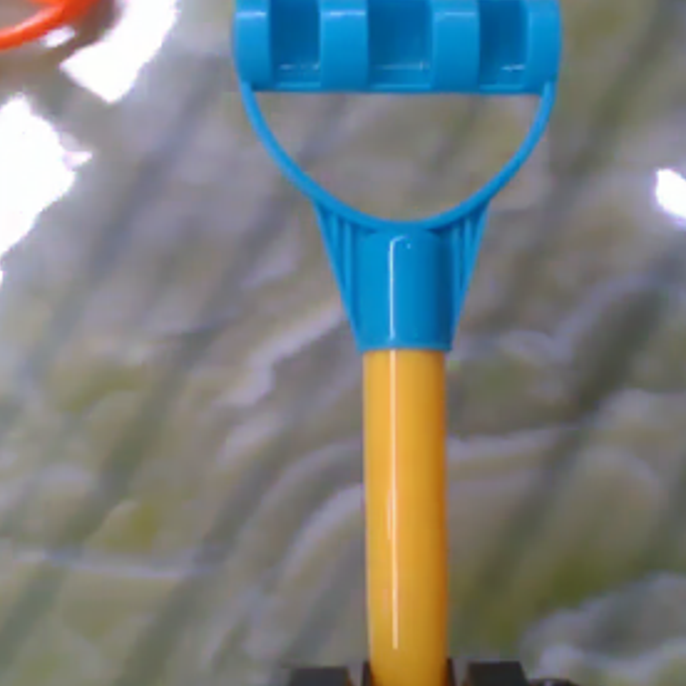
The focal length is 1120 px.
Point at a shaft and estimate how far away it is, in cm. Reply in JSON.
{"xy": [406, 505], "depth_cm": 15.8}
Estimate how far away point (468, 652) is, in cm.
35.2
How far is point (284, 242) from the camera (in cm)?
36.5
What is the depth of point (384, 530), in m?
0.159
